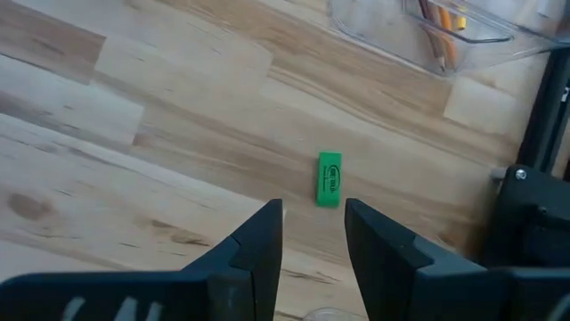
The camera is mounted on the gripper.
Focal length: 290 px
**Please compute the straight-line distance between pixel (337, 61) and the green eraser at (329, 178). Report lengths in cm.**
10.9 cm

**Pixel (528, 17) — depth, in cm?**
29.1 cm

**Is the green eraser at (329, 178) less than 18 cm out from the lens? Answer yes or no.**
no

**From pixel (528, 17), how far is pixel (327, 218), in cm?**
28.8 cm

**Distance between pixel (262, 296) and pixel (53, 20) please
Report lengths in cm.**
29.6 cm

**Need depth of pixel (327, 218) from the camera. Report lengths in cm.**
26.6 cm

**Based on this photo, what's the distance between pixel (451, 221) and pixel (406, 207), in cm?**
4.8 cm

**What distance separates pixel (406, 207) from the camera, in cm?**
27.5 cm

